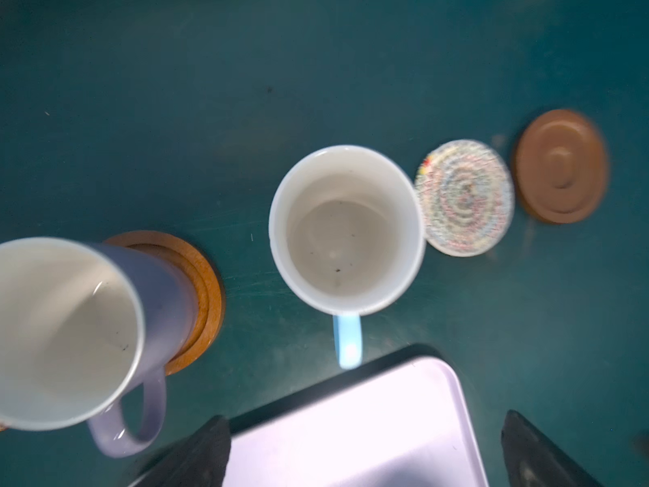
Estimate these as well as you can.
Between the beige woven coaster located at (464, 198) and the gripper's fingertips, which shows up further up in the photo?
the beige woven coaster located at (464, 198)
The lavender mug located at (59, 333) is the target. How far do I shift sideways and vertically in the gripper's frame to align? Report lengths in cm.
left 18.4cm and down 2.1cm
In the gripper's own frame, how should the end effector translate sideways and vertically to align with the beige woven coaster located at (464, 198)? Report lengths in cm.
right 10.2cm and up 2.1cm
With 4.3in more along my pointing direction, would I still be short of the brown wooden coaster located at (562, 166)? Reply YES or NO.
YES
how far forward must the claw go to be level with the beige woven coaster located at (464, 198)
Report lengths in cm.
roughly 20.4cm
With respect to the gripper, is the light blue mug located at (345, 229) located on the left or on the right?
left
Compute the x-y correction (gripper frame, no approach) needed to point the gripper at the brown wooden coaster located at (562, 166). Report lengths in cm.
right 21.1cm and up 4.5cm
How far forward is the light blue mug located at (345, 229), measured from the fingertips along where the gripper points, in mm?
roughly 171mm
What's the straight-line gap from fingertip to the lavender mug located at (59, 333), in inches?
roughly 7.8in
